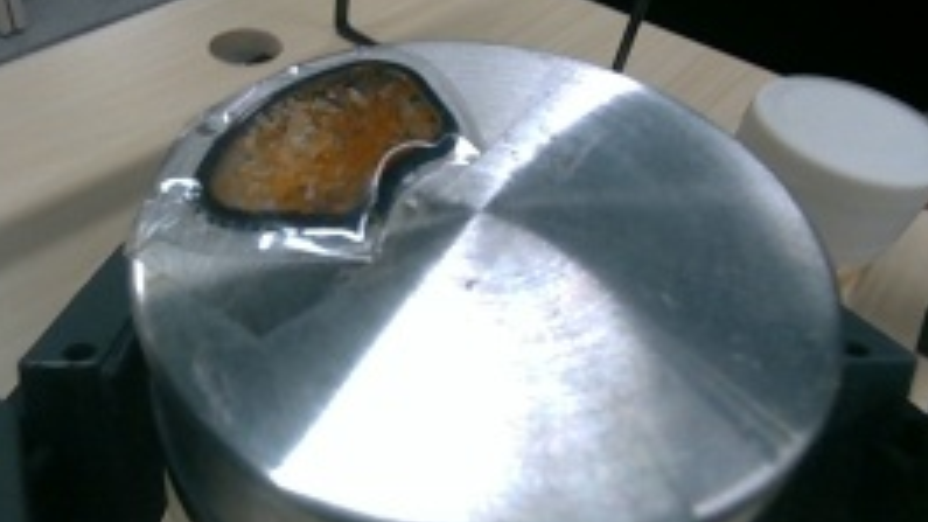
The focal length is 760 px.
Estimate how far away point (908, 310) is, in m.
0.408
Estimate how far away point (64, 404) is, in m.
0.073
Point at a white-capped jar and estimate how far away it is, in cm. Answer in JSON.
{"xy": [845, 155], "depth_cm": 24.6}
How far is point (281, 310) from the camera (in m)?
0.068
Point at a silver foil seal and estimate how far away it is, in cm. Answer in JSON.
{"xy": [485, 320], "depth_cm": 6.7}
